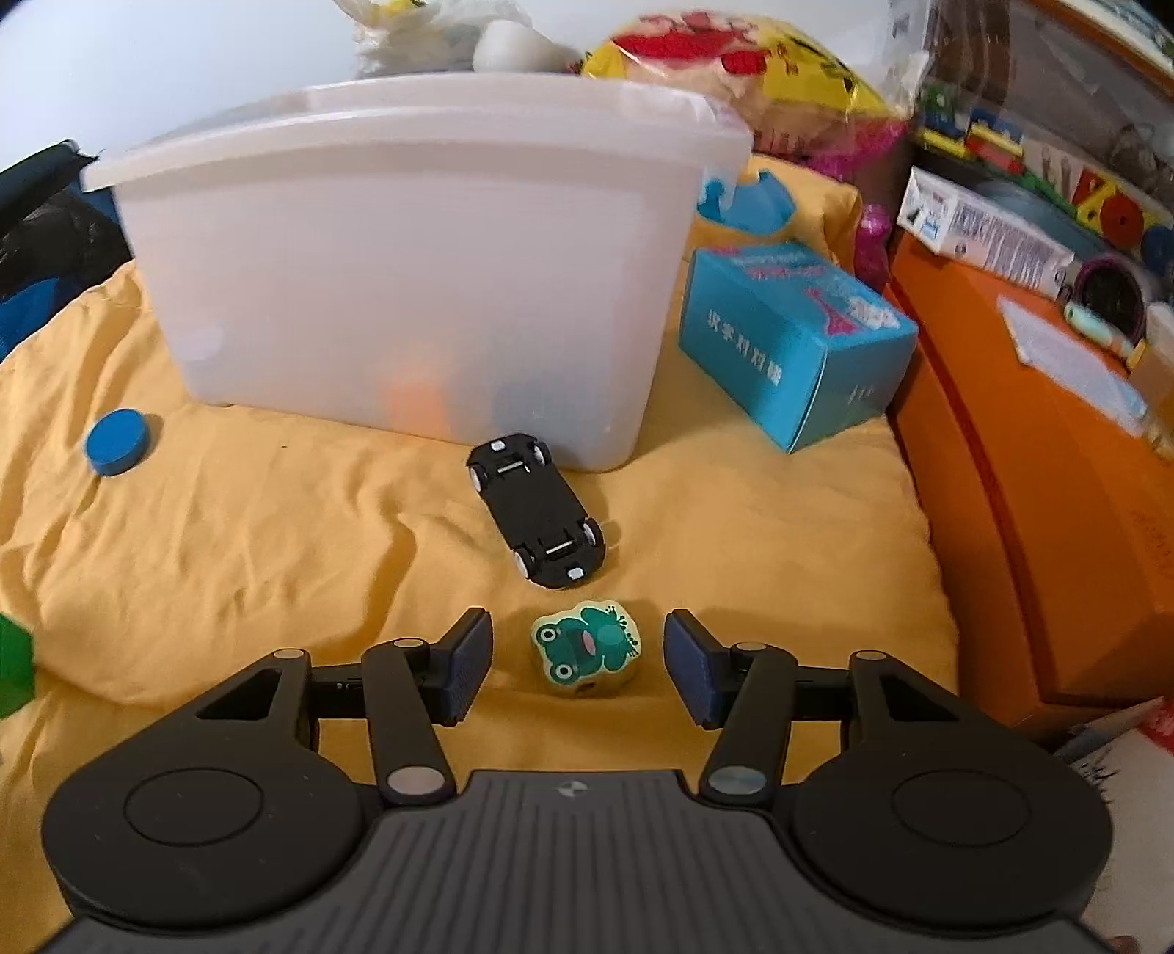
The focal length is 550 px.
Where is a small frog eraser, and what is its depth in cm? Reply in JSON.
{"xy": [585, 647], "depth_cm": 15.2}
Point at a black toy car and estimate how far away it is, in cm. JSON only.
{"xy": [556, 544], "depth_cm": 17.9}
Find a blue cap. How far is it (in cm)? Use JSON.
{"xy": [119, 439], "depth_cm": 19.8}
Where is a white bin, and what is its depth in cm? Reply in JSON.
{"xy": [454, 256], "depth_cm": 15.7}
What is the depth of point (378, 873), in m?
0.04
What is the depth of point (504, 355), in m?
0.18
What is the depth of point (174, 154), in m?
0.12
